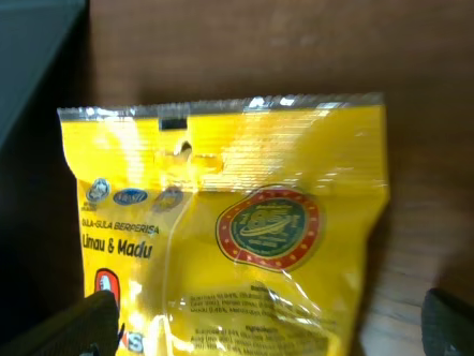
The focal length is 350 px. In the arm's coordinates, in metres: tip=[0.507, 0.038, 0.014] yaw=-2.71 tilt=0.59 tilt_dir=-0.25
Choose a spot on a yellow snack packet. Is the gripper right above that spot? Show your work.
Yellow snack packet: pixel (233, 193)
Spot straight below the gripper: (264, 317)
Offset right in the image ≈ -0.013 m
Offset up in the image ≈ 0.034 m
Image right, in the arm's axes = (cos(yaw), sin(yaw)) = (cos(-2.71), sin(-2.71)) = (-0.908, -0.418)
Image up, in the arm's axes = (-sin(yaw), cos(yaw)) = (0.418, -0.908)
Move = offset right · image right + offset up · image up = -0.013 · (-0.908, -0.418) + 0.034 · (0.418, -0.908) = (0.026, -0.025) m
New position = tip + move = (0.507, 0.038) + (0.026, -0.025) = (0.533, 0.013) m
Length of the move = √(0.026² + (-0.025)²) = 0.036 m
Lined up (within 0.02 m)? 0.036 ≥ 0.02, so no
